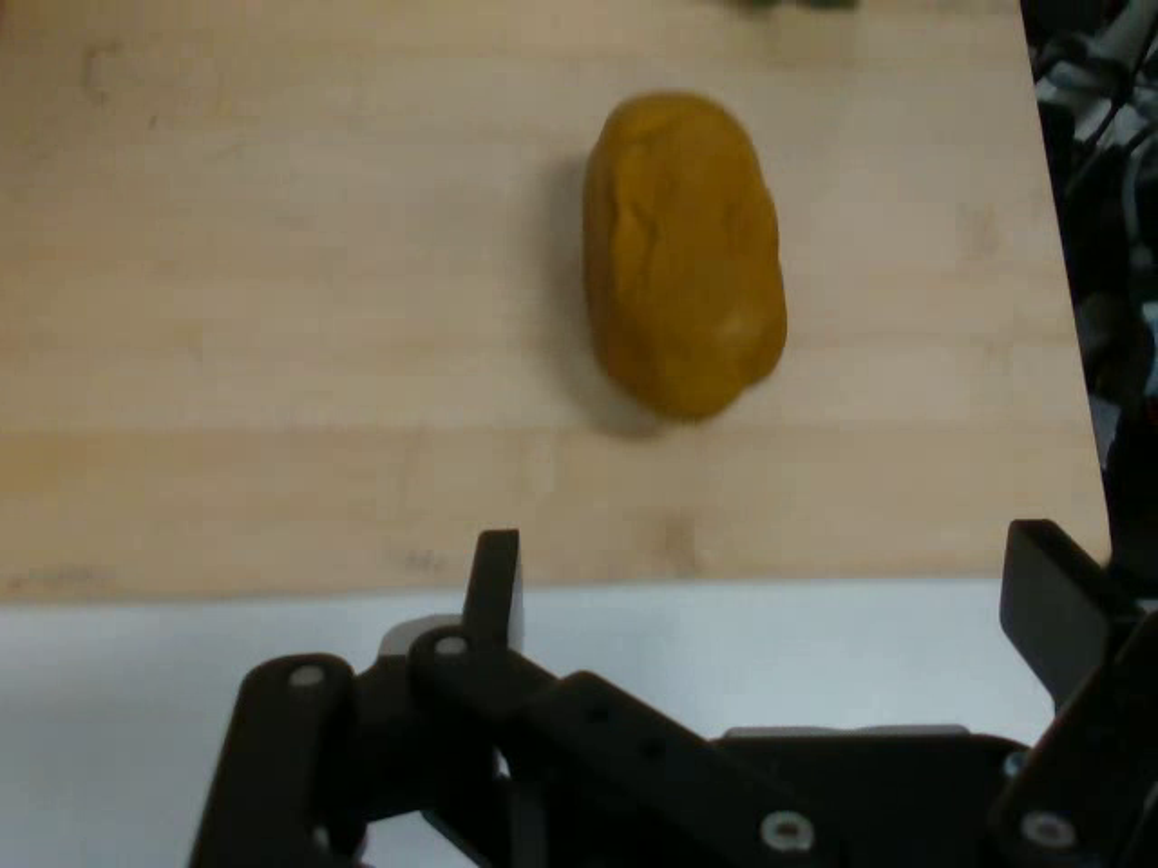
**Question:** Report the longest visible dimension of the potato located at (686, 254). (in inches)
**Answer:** approximately 3.5 in

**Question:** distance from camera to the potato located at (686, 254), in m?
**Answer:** approximately 0.276 m

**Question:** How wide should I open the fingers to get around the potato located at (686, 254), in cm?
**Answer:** approximately 5.2 cm

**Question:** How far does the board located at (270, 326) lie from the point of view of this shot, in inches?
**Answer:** approximately 12.4 in

